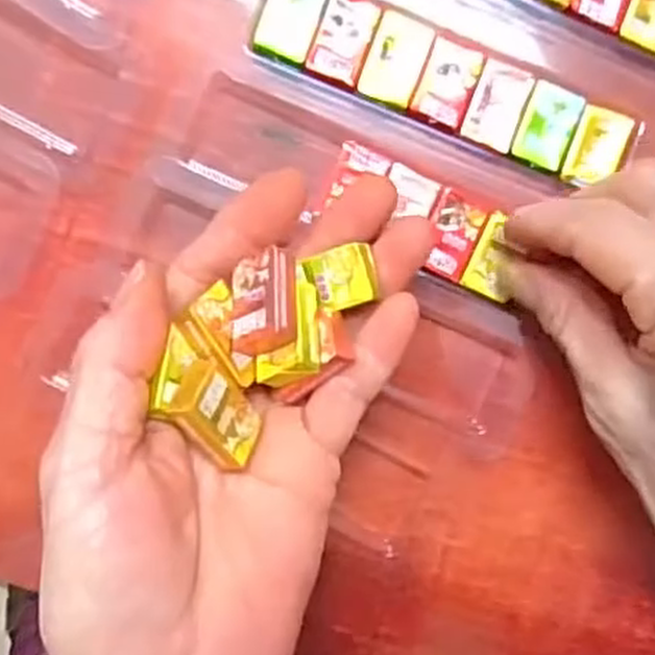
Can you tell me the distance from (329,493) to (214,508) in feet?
0.099

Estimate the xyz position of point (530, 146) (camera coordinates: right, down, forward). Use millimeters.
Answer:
(64, -56, 257)

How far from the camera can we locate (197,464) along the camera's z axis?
22.3 centimetres

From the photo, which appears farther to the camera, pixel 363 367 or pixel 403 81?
pixel 403 81

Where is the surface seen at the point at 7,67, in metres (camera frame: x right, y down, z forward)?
(-0.096, -0.078, 0.268)

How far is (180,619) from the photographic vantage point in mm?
194

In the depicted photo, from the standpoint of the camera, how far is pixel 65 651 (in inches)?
7.30

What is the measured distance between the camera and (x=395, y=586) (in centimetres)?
26.9

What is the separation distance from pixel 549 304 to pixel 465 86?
0.241 ft

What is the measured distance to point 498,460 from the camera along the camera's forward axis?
10.60 inches

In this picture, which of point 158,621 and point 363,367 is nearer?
point 158,621

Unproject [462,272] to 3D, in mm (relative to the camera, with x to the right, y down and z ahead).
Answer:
(43, -17, 259)

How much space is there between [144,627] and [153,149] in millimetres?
144

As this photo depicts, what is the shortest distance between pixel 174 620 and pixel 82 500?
3.5 centimetres

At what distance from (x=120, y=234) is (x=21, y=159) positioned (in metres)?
0.036

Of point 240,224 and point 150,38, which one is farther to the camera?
point 150,38

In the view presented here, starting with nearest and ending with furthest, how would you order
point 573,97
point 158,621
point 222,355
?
point 158,621 → point 222,355 → point 573,97

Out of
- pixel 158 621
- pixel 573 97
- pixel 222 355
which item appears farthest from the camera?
pixel 573 97

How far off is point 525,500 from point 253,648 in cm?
11.1

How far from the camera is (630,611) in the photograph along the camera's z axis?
0.888 ft

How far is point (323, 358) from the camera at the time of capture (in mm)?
218

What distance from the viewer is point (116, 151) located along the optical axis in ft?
0.875

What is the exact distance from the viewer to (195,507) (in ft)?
0.703
